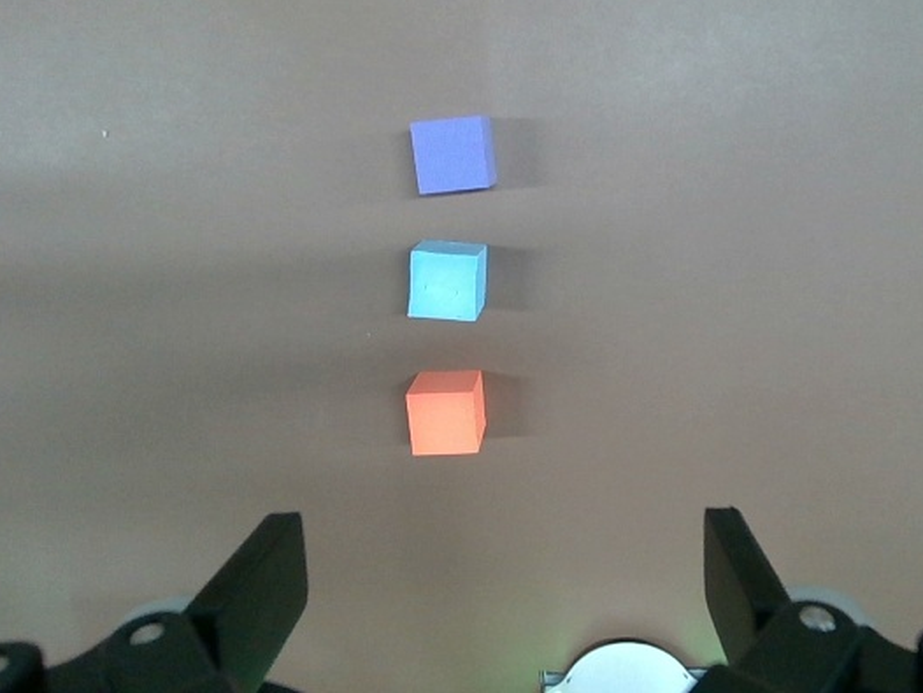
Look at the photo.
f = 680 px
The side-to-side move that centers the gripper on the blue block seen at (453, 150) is 6.7 centimeters left.
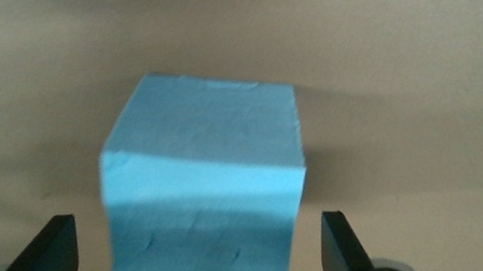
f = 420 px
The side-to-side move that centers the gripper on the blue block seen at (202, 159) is 0.3 centimeters right.
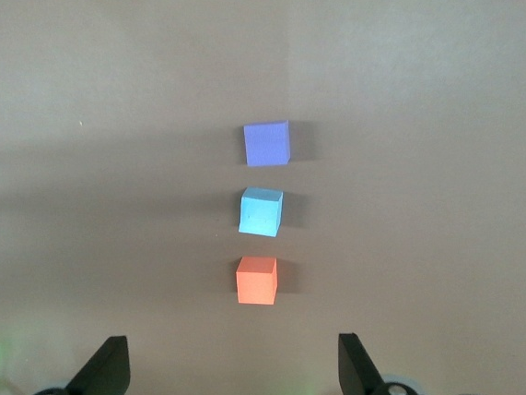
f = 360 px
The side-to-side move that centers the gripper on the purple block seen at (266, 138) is 2.8 centimeters right.
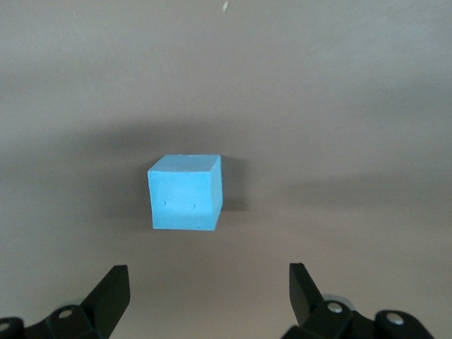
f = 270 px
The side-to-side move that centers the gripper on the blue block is 2.2 centimeters left.
